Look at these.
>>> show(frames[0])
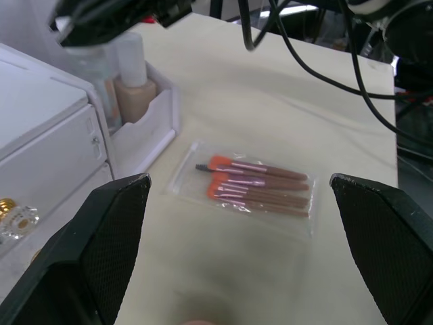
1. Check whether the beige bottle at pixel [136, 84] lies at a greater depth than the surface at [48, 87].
yes
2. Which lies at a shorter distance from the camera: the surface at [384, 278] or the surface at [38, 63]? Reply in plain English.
Checking the surface at [384, 278] against the surface at [38, 63], the one with less depth is the surface at [384, 278].
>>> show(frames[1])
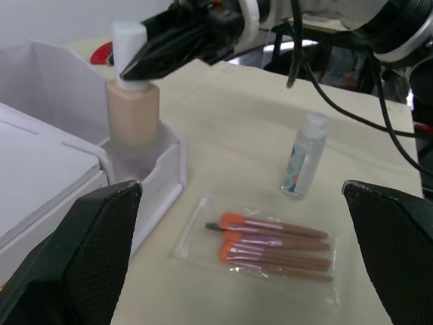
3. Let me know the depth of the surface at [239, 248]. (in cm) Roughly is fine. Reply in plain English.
The surface at [239, 248] sits 29 cm from the camera.
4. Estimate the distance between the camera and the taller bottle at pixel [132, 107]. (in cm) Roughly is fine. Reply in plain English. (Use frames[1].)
Seen from the camera, the taller bottle at pixel [132, 107] lies at a depth of 25 cm.
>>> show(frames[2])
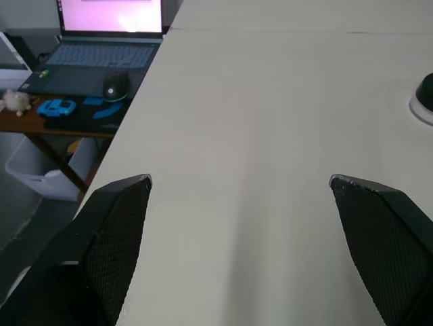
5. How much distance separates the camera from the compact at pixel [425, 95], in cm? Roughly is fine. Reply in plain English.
The z-distance from the camera to the compact at pixel [425, 95] is 24 cm.
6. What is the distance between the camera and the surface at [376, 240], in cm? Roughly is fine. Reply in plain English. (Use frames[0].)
The surface at [376, 240] has a depth from the camera of 7 cm.
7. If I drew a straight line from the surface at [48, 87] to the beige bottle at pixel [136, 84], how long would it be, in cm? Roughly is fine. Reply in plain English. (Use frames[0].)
The distance of the surface at [48, 87] from the beige bottle at pixel [136, 84] is about 9 cm.
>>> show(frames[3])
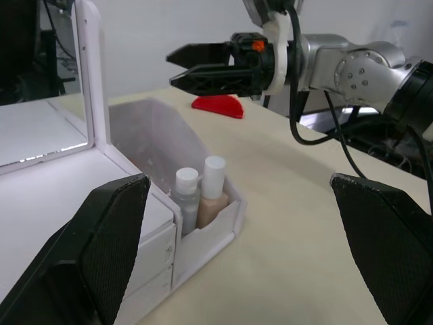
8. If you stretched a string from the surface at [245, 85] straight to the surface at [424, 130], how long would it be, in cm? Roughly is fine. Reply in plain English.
Measured in 3D, the distance from the surface at [245, 85] to the surface at [424, 130] is 18 cm.
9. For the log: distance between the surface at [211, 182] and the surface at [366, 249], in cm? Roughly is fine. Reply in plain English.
The surface at [366, 249] lies at a distance from the surface at [211, 182] of about 22 cm.
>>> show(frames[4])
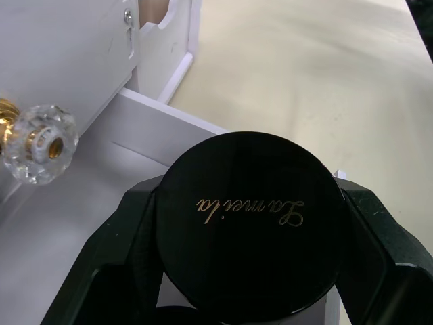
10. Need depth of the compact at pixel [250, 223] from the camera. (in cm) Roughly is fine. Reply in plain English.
The depth at the compact at pixel [250, 223] is 7 cm.
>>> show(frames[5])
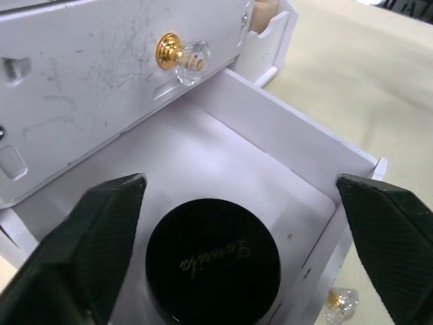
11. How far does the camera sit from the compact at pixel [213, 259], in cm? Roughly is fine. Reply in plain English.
The depth of the compact at pixel [213, 259] is 10 cm.
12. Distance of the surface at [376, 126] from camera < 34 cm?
yes
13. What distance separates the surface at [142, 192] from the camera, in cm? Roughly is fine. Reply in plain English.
The z-distance from the camera to the surface at [142, 192] is 10 cm.
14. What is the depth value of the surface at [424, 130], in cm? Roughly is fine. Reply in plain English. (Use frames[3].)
The distance from the camera to the surface at [424, 130] is 24 cm.
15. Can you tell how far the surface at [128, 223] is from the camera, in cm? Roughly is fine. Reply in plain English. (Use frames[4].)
Looking through the camera, the surface at [128, 223] is about 6 cm away.
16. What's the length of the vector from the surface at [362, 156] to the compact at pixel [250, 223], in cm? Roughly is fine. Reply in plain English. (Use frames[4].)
The distance of the surface at [362, 156] from the compact at pixel [250, 223] is about 18 cm.
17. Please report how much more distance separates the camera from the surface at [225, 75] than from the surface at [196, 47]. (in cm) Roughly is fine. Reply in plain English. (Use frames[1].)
Taking the surface at [196, 47] as the reference, the surface at [225, 75] is farther away by 44 cm.
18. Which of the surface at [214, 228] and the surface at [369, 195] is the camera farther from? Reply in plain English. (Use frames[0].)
When the surface at [214, 228] and the surface at [369, 195] are compared by camera distance, the farther is the surface at [214, 228].
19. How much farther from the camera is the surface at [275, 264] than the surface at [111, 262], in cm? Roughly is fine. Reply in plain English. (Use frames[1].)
The range offset of the surface at [275, 264] beyond the surface at [111, 262] is 21 cm.
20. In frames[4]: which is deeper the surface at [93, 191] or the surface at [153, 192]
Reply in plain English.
Of the two, the surface at [93, 191] and the surface at [153, 192], the farther is the surface at [93, 191].
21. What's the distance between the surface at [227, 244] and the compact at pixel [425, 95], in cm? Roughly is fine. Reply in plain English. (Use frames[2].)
As the crow flies, the surface at [227, 244] to the compact at pixel [425, 95] is 23 cm.
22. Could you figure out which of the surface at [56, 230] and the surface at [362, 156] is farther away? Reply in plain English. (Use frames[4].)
For the surface at [56, 230] versus the surface at [362, 156], the deeper object is the surface at [362, 156].
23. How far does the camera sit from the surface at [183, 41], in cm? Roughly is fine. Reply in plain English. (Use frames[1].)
From the look of it, the surface at [183, 41] is 22 cm from the camera.
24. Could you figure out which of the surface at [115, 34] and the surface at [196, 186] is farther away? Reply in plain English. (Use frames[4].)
Of the surface at [115, 34] and the surface at [196, 186], the one sitting further away is the surface at [115, 34].
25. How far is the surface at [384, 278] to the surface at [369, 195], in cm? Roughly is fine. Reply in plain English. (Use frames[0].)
Going straight from the surface at [384, 278] to the surface at [369, 195] covers 2 cm.
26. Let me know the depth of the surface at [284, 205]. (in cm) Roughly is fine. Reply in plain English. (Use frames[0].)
From the lens, the surface at [284, 205] is about 27 cm away.
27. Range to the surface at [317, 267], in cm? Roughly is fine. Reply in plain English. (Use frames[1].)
The range from the camera to the surface at [317, 267] is 28 cm.
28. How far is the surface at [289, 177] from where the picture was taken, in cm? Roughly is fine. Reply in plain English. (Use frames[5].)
The distance from the camera to the surface at [289, 177] is 18 cm.
